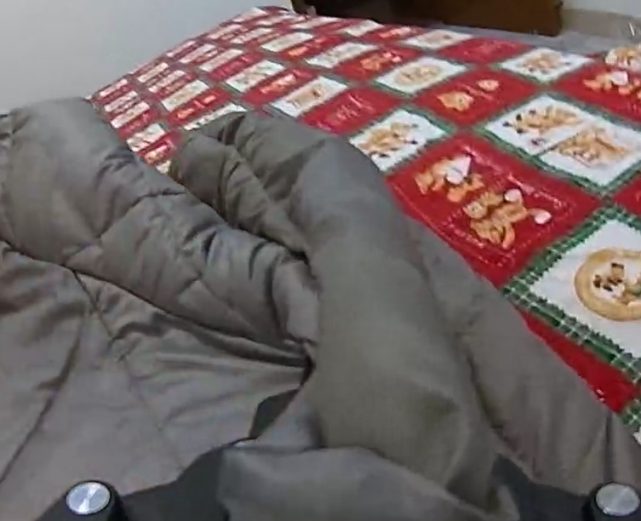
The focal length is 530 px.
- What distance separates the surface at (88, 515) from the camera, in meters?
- ~0.067 m
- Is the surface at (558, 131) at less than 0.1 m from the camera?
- nope
